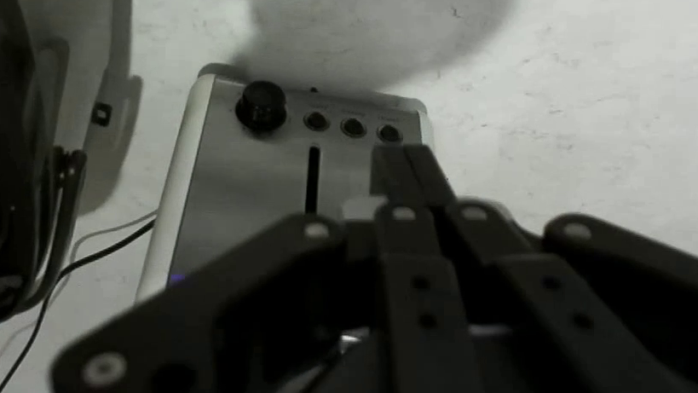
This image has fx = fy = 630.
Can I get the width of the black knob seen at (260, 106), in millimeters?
To fit around the black knob seen at (260, 106), the fingers should spread 29 mm.

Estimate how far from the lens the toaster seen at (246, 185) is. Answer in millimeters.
The camera sees the toaster seen at (246, 185) at a depth of 329 mm.

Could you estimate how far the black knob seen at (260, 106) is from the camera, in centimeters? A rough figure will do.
The black knob seen at (260, 106) appears at a camera distance of 35 cm.

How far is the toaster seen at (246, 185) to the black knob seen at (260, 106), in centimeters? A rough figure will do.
The Euclidean distance from the toaster seen at (246, 185) to the black knob seen at (260, 106) measures 5 cm.

